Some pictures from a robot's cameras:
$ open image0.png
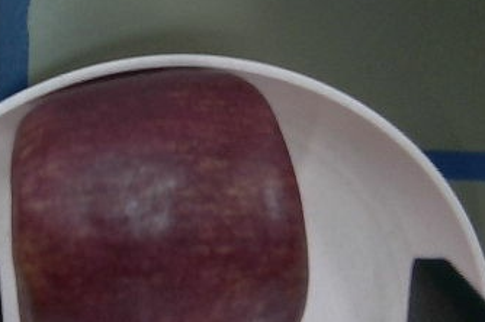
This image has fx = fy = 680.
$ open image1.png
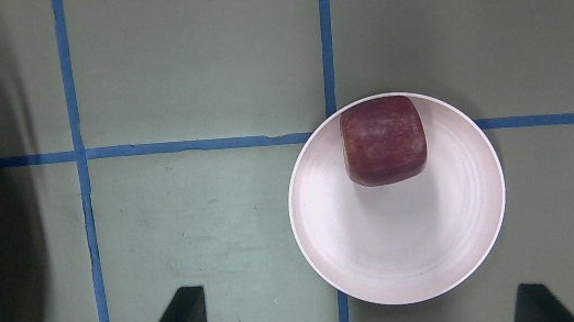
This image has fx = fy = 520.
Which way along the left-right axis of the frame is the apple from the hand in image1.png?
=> right
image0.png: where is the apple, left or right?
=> left
